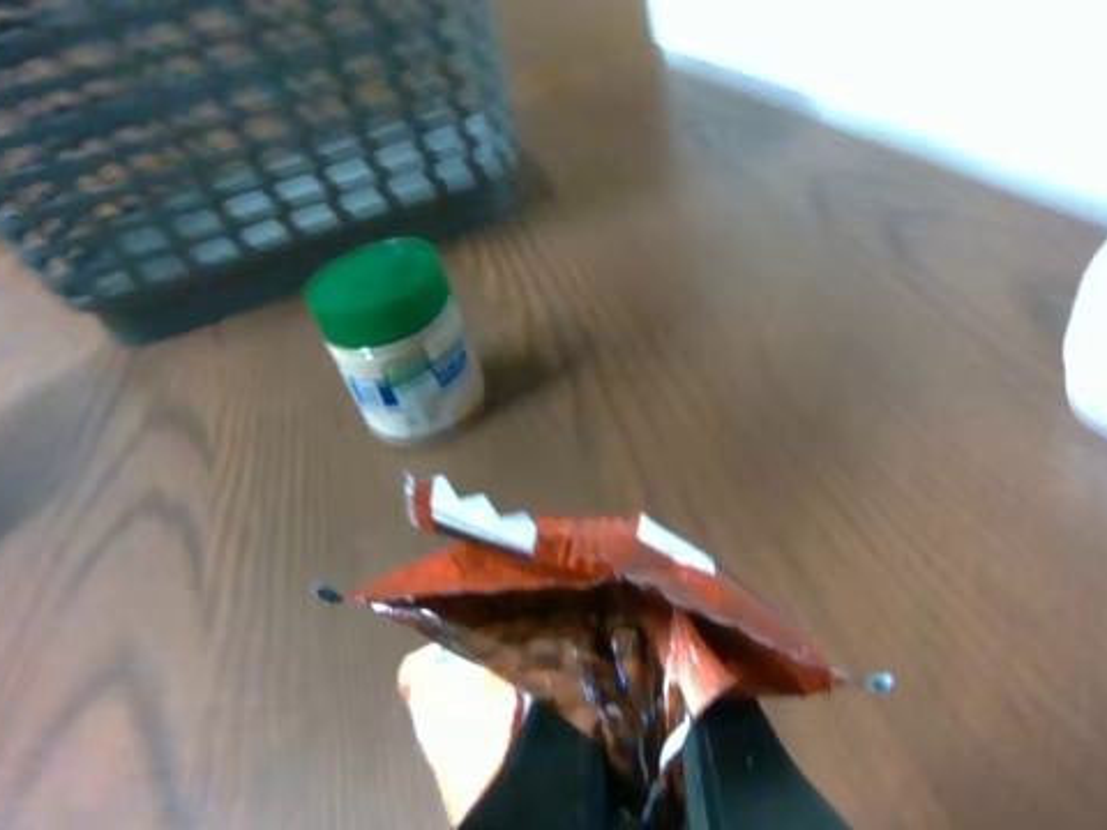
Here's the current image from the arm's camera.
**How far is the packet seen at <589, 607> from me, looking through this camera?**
Roughly 8.2 cm.

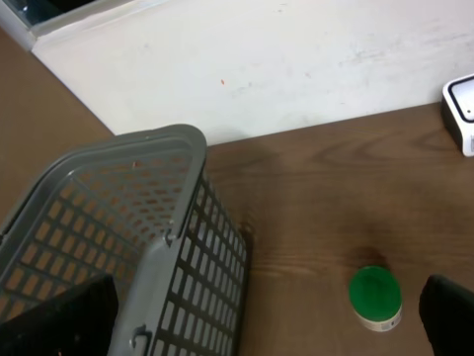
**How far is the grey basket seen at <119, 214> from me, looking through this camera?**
Roughly 57.8 cm.

